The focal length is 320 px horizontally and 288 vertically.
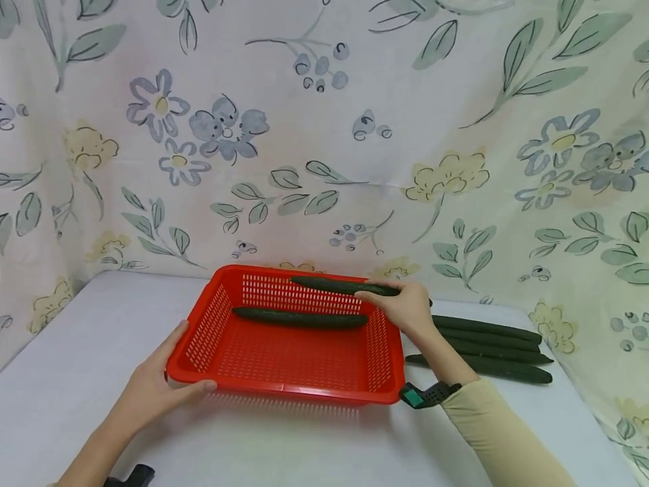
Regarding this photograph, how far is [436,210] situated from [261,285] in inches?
14.92

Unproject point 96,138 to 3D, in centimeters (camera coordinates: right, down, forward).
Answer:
(-35.3, -17.9, 48.3)

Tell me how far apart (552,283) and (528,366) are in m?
0.205

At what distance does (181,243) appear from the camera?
64.7 cm

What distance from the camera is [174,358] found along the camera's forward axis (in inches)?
17.77

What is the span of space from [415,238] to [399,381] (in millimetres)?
293

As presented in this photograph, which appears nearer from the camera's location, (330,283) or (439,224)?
(330,283)

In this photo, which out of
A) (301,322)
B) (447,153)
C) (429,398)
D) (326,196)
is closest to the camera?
(429,398)

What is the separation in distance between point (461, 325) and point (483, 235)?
205 mm

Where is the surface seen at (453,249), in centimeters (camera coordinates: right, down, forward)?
(26.0, 1.3, 64.2)

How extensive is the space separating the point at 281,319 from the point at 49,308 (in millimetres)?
438

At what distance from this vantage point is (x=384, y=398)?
0.444 m

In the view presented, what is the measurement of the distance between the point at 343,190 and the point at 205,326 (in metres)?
0.358

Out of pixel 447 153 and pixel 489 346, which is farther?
pixel 489 346

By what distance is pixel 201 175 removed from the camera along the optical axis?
529 mm

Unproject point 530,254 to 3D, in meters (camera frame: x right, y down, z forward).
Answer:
(0.420, 0.025, 0.653)

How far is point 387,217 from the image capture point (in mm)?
586

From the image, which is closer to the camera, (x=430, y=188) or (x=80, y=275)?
(x=430, y=188)

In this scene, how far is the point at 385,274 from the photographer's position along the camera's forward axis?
0.695m

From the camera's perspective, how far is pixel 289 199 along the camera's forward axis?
570 millimetres

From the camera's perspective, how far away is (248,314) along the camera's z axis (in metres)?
0.632

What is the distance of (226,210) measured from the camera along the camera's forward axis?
23.11 inches

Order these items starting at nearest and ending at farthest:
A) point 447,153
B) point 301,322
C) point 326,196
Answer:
point 447,153
point 326,196
point 301,322
